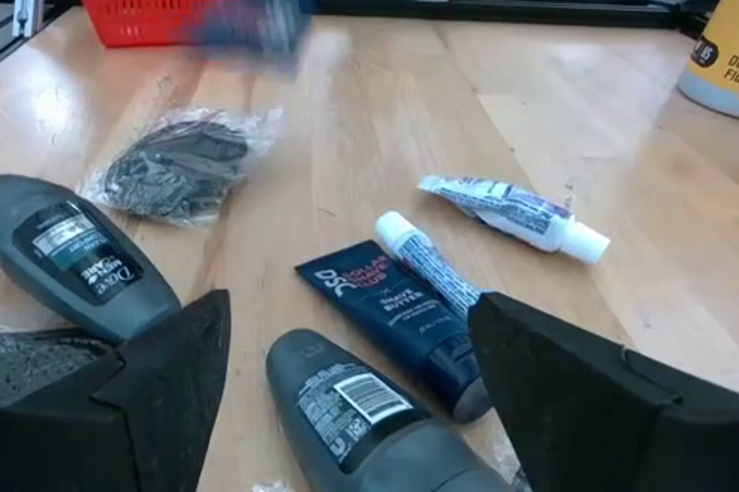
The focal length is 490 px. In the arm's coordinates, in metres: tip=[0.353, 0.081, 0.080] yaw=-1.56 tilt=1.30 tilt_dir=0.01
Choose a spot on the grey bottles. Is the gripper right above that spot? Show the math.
Grey bottles: at (77, 259)
Where the gripper would land: (337, 430)
Offset right in the image ≈ -0.100 m
Offset up in the image ≈ 0.070 m
Image right, in the arm's axes = (cos(yaw), sin(yaw)) = (cos(-1.56), sin(-1.56)) = (0.011, -1.000)
Image up, in the arm's axes = (-sin(yaw), cos(yaw)) = (1.000, 0.011)
Move = offset right × image right + offset up × image up = -0.100 × (0.011, -1.000) + 0.070 × (1.000, 0.011) = (0.069, 0.101) m
New position = tip + move = (0.353, 0.081) + (0.069, 0.101) = (0.422, 0.182) m
Length of the move = √(0.069² + 0.101²) = 0.122 m
Lined up (within 0.02 m)? 0.122 ≥ 0.02, so no
